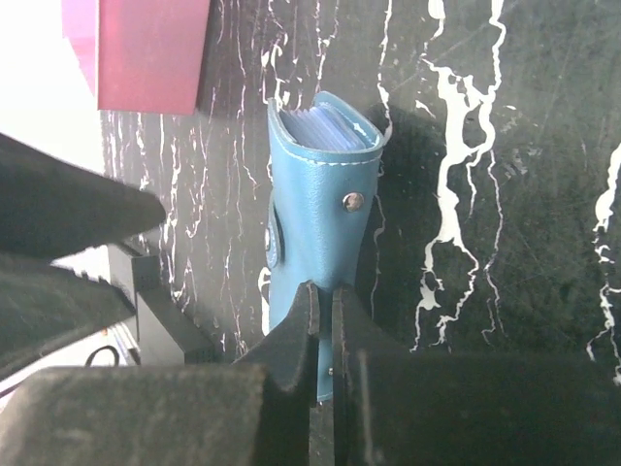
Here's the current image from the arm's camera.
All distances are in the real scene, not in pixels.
The direct distance between point (462, 225) and point (317, 182) works out to 2in.
Point (43, 307) and point (350, 244) sit about 3in from each other.
The image puts point (454, 144) at a depth of 6in.
The z-distance from the camera to point (350, 244) is 5in.
